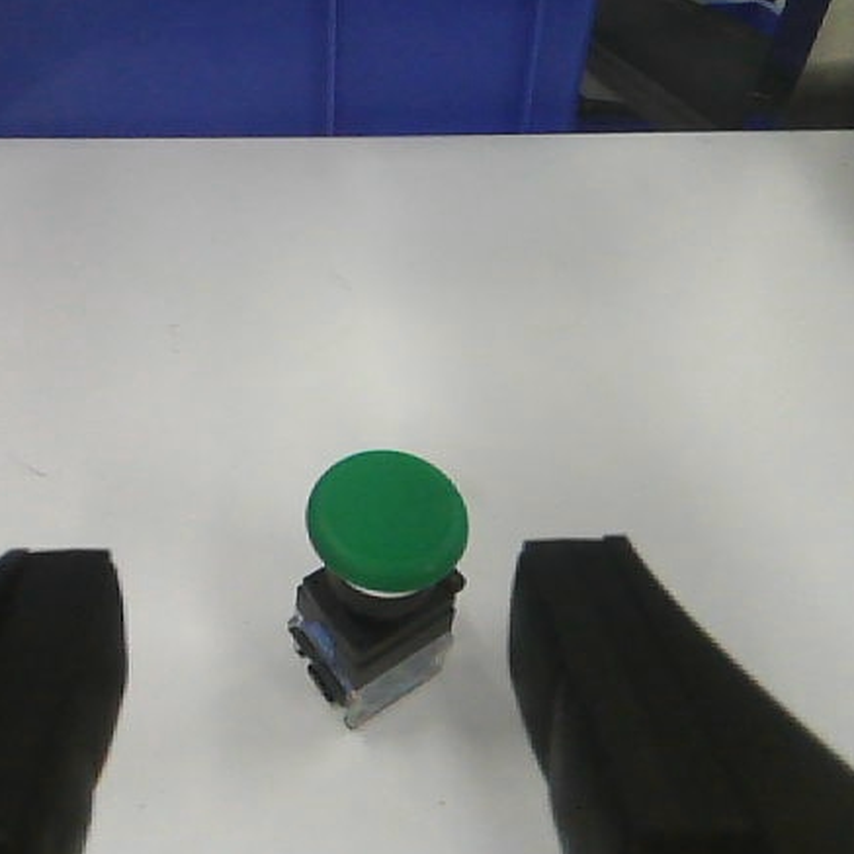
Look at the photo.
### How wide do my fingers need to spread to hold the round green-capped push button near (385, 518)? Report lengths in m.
0.036 m or so.

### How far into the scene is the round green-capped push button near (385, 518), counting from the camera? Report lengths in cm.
I'd estimate 21.8 cm.

